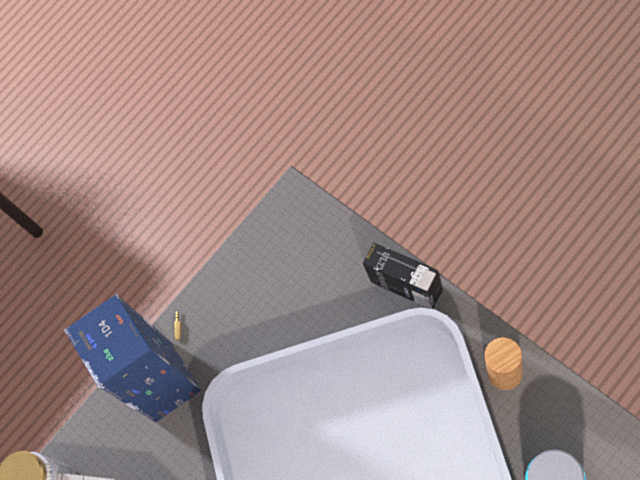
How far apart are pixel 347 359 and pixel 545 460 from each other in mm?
298

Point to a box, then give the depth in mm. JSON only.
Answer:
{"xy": [132, 359], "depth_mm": 1156}

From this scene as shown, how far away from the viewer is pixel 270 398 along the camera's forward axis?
1.313 meters

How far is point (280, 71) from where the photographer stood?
2522 mm

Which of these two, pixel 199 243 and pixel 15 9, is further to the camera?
pixel 15 9

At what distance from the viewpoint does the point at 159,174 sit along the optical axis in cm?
248.3

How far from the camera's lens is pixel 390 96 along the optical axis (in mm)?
2447

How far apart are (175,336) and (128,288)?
41.92 inches

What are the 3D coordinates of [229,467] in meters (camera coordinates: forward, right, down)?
(1.281, -0.106, 0.267)

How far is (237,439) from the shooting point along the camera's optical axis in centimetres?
130.2

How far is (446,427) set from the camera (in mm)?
1263

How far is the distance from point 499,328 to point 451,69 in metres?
1.250

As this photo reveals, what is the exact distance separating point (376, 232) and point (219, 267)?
0.673 ft

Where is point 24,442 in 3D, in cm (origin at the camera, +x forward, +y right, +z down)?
(231.3, -62.7, 43.0)

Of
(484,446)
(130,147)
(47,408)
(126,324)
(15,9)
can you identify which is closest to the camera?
(126,324)

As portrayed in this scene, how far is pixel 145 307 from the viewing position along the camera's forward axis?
237.3 cm

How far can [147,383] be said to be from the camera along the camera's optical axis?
122.3cm

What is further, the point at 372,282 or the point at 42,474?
the point at 372,282
